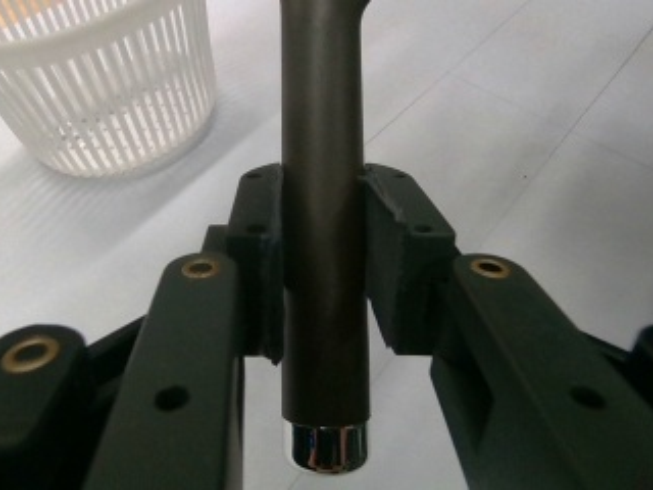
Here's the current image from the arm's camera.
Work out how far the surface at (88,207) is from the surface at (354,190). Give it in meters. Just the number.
0.195
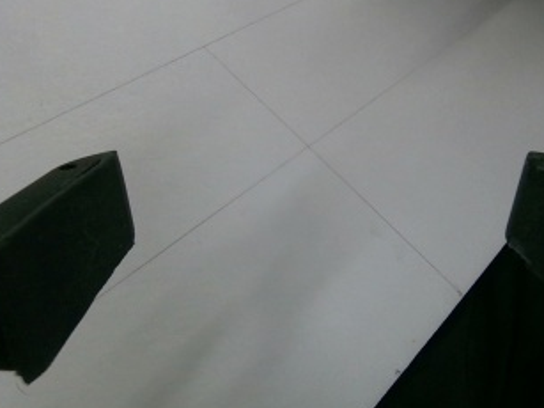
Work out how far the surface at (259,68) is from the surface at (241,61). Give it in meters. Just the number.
0.012
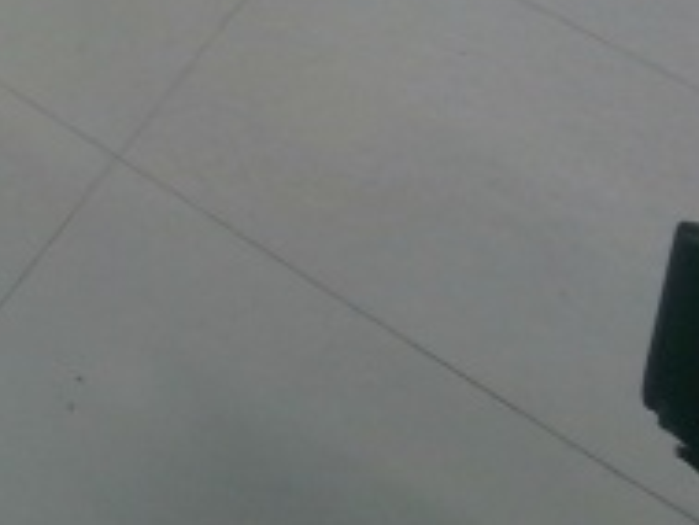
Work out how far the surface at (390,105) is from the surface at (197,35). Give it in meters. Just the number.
0.049
